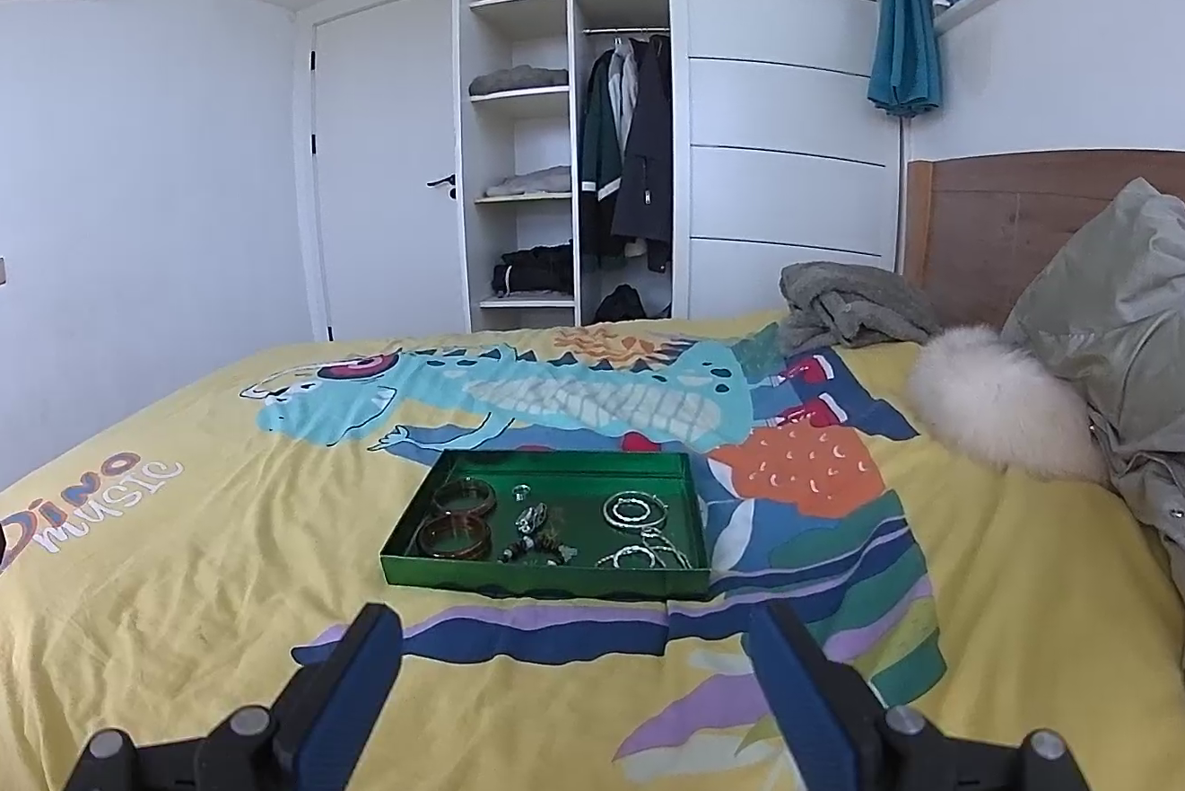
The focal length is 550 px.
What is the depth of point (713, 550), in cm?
51.4
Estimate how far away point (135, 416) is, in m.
0.99
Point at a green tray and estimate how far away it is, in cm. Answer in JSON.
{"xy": [572, 482], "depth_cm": 65.6}
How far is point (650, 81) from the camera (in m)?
1.48
